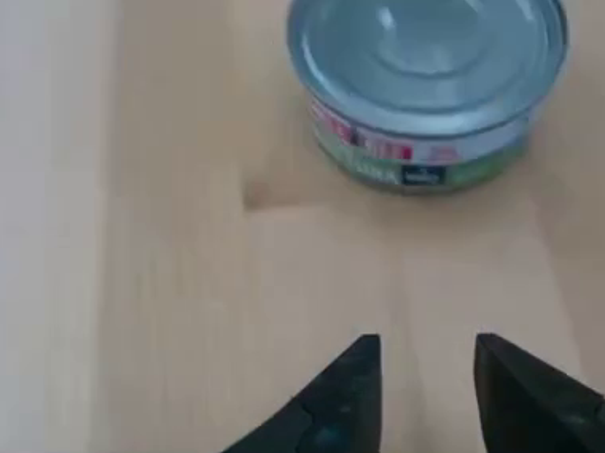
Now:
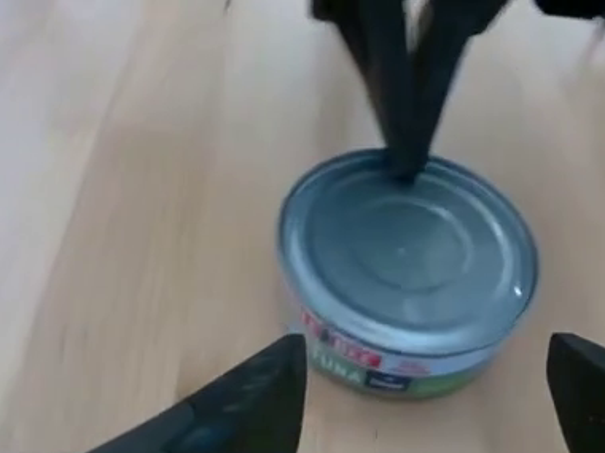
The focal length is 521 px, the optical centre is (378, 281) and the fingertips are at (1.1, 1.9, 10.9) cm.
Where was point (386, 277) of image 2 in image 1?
[407, 67]
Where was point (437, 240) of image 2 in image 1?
[458, 18]
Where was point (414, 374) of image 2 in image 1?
[448, 161]
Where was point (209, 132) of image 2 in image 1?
out of view
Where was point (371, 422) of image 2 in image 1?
[412, 220]
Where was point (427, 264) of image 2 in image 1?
[453, 44]
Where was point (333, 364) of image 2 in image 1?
[369, 168]
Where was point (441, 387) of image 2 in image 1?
[480, 170]
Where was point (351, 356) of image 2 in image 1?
[382, 154]
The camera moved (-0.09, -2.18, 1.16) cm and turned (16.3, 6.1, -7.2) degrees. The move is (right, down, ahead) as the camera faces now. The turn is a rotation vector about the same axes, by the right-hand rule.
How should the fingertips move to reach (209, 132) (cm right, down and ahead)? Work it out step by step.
In image 1: out of view, so can't triangulate
Depth by eye ≈ 24.3 cm
Right of the camera = (x − centre x) × depth / focal length = (209 − 378) × 24.3 / 521 = -7.9 cm
Down from the camera = (y − centre y) × depth / focal length = (132 − 281) × 24.3 / 521 = -6.9 cm
Offset = (right, down, depth) − fingertips = (-7.9, -6.9, 24.3) − (1.1, 1.9, 10.9) = (-9.0, -8.8, 13.4) cm
Between the fingers? no
